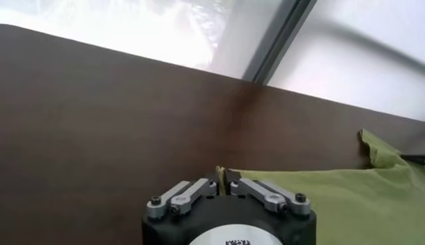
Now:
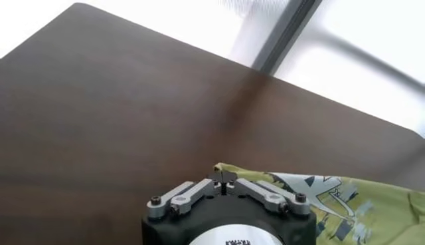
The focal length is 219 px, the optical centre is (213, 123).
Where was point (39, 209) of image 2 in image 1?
out of view
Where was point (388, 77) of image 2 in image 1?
[396, 64]
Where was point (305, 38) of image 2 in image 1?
[305, 33]
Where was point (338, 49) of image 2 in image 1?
[342, 40]
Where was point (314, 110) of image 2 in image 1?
[333, 130]
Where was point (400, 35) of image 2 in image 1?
[411, 16]
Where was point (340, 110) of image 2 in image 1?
[357, 119]
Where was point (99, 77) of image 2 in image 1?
[14, 179]
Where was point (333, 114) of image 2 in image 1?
[352, 128]
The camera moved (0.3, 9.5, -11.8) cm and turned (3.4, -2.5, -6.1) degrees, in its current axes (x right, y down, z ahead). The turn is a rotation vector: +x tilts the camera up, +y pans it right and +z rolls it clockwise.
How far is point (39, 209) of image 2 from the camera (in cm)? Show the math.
Match in image 1: out of view, so can't triangulate
Estimated depth ~ 15.2 cm
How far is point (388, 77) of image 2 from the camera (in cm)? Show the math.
Match in image 1: (396, 64)
Lens distortion: small
With the camera's turn undone = (396, 64) rotated by (-3.4, 2.5, 6.1) degrees = (415, 96)
Disparity in x = 415 - 388 = 27 px
Pixels from centre = 415 - 213 = 202 px
Depth = (focal length * move right - pixels from centre * move ahead) / disparity = (219 * 0.3 - 202 * (-11.8)) / 27 = (65.7 - (-2383.6)) / 27 = 2449.3 / 27 = 90.7 cm
